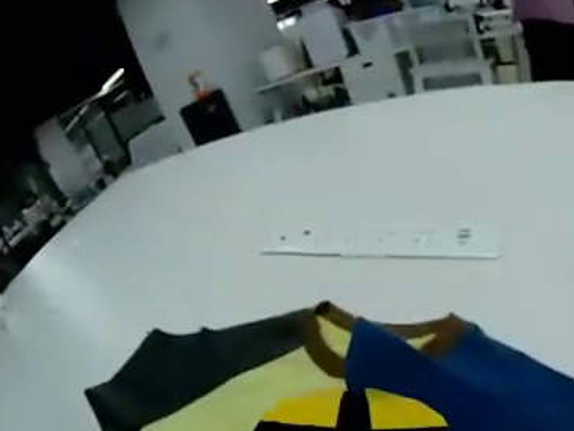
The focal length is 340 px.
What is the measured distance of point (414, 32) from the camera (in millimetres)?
1767

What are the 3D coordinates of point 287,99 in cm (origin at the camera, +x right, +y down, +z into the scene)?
(-2.5, -105.8, 296.5)

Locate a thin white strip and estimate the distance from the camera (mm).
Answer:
[379,242], 363 mm

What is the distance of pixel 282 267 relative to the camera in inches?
15.78

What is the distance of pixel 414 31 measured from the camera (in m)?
1.760

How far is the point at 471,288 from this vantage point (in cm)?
25.6

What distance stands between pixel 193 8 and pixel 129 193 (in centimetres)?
189.0

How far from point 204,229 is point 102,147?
5.158m

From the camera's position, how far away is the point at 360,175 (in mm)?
517

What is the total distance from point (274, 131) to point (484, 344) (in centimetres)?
89.1

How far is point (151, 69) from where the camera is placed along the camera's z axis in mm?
2753

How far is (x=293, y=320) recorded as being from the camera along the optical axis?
1.033 ft

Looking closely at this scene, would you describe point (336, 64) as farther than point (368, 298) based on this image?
Yes

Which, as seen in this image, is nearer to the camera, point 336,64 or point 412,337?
point 412,337

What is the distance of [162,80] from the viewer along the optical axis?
2756 millimetres

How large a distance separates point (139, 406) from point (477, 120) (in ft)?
2.196

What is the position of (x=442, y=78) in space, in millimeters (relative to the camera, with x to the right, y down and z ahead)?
(912, -853, 1778)
